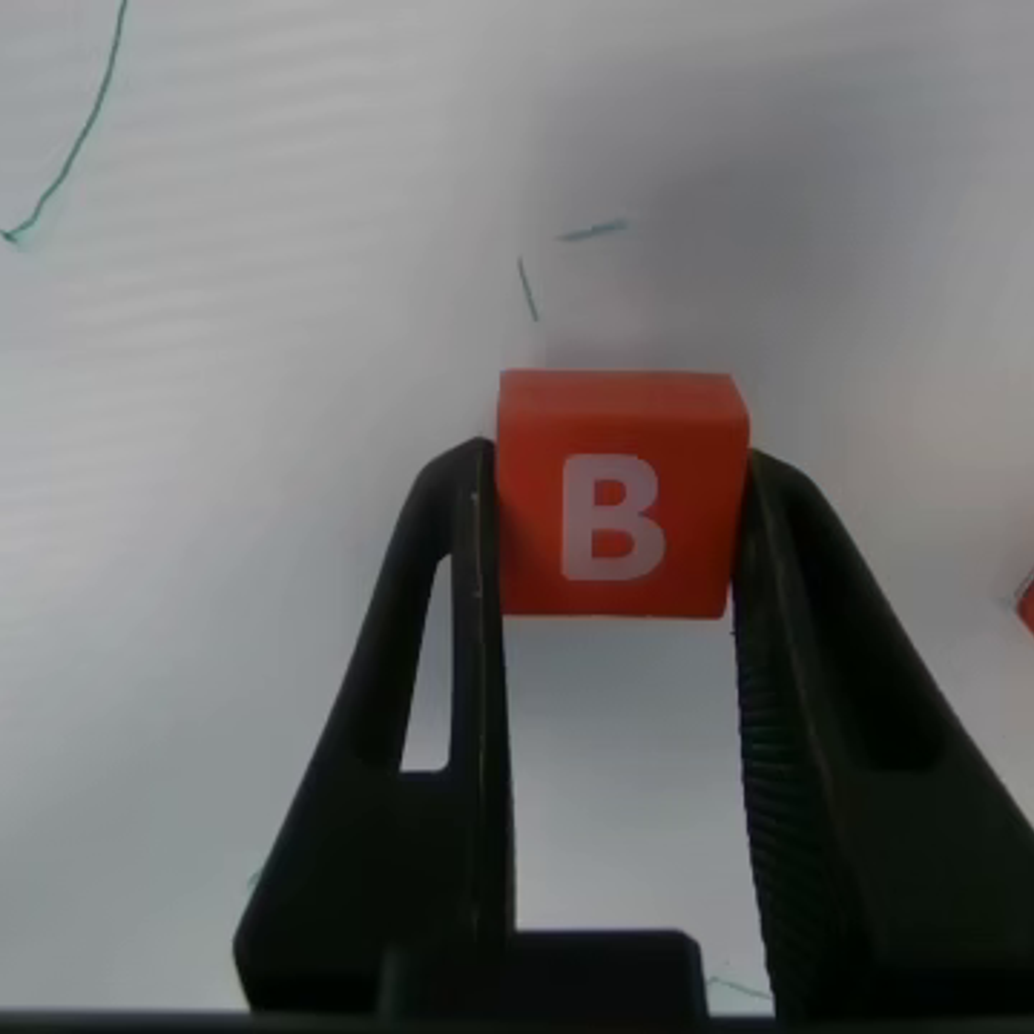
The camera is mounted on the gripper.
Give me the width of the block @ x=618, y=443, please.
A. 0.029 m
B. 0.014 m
A.
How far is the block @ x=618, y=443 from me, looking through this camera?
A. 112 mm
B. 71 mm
A.
